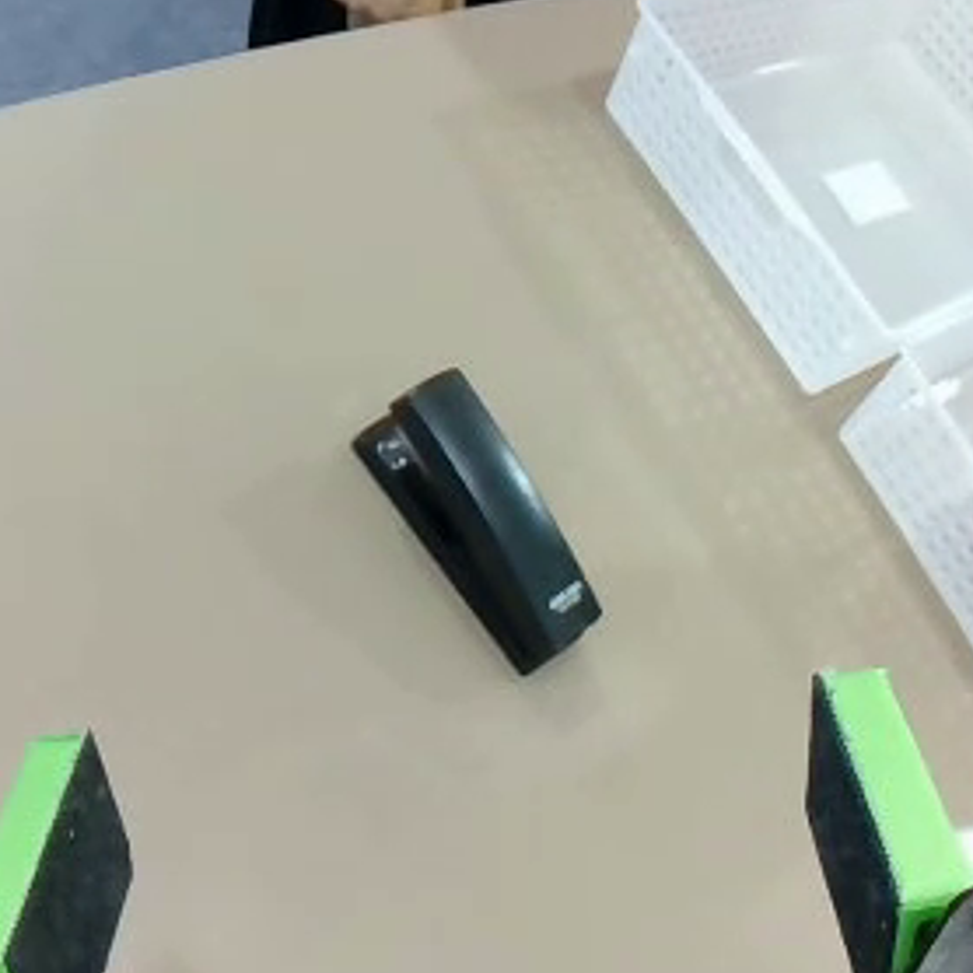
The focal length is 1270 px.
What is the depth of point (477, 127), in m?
0.631
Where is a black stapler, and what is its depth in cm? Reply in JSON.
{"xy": [442, 460], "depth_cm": 47.0}
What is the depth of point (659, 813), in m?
0.473
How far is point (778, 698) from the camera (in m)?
0.512
